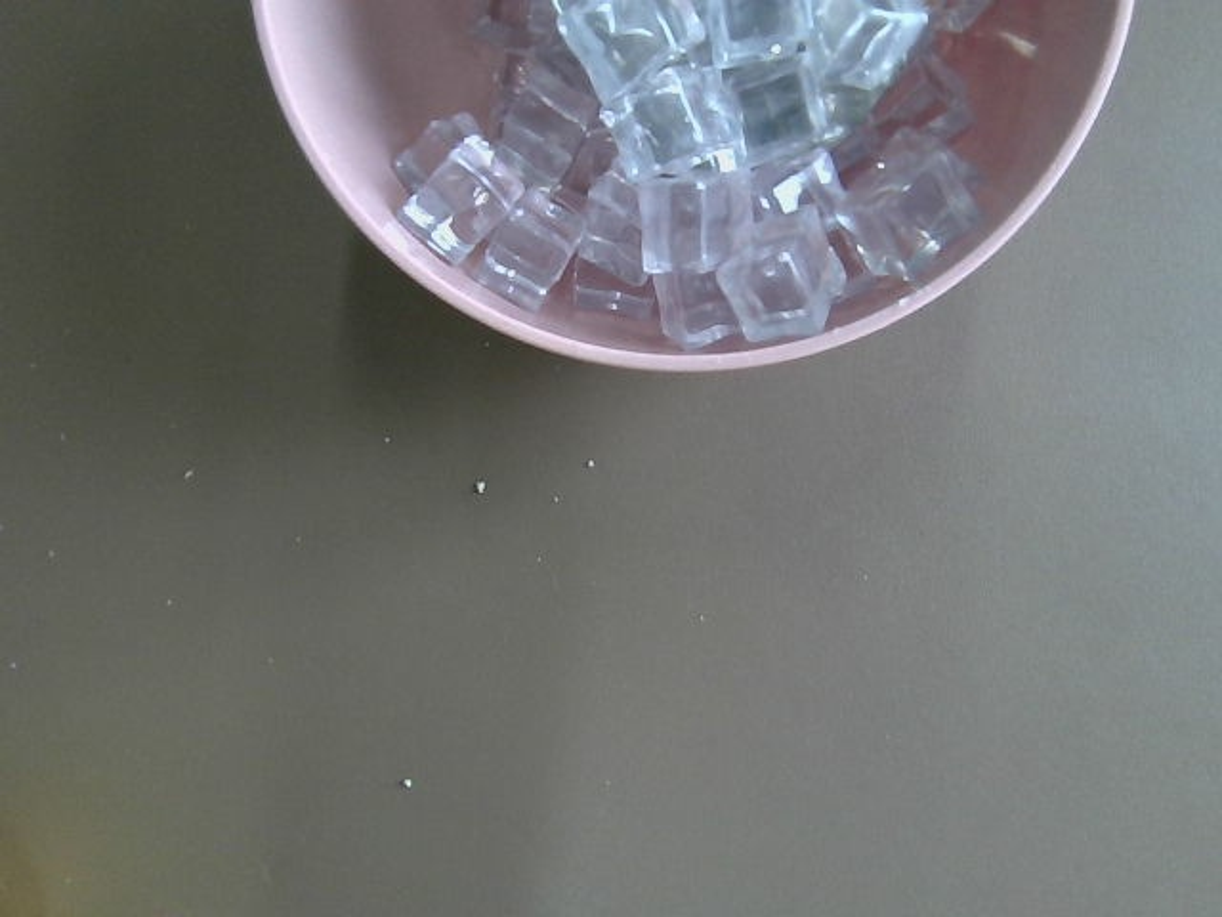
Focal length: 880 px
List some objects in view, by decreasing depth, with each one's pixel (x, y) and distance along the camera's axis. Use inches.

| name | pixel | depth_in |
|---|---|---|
| clear plastic cube | [594, 289] | 10.0 |
| clear plastic cube | [440, 138] | 9.5 |
| clear plastic cube | [545, 125] | 9.4 |
| clear plastic cube | [598, 151] | 9.4 |
| clear plastic cube | [611, 237] | 9.3 |
| clear plastic cube | [535, 245] | 9.3 |
| pink bowl | [356, 83] | 9.1 |
| clear plastic cube | [470, 193] | 9.0 |
| clear plastic cube | [694, 310] | 8.9 |
| clear plastic cube | [783, 188] | 8.6 |
| clear plastic cube | [781, 106] | 8.6 |
| clear plastic cube | [694, 222] | 8.5 |
| clear plastic cube | [904, 213] | 8.5 |
| clear plastic cube | [680, 119] | 8.3 |
| clear plastic cube | [619, 42] | 8.2 |
| clear plastic cube | [787, 281] | 8.1 |
| clear plastic cube | [865, 44] | 8.0 |

